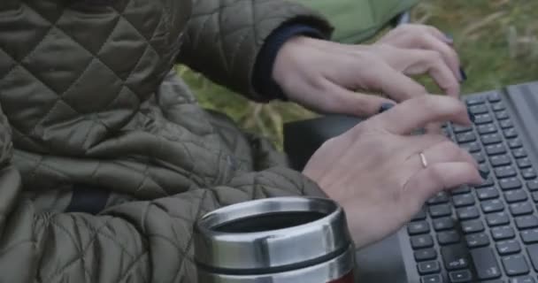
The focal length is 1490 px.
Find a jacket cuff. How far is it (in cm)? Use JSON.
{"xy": [271, 55], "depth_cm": 127.6}
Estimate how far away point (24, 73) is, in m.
1.011
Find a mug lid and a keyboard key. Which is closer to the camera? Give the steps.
Mug lid: pixel (272, 234), depth ≈ 77.7 cm
Keyboard key: pixel (485, 263), depth ≈ 94.0 cm
Compare the depths: 77.7 < 94.0
Closer: mug lid
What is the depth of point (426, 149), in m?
1.027
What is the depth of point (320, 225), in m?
0.780
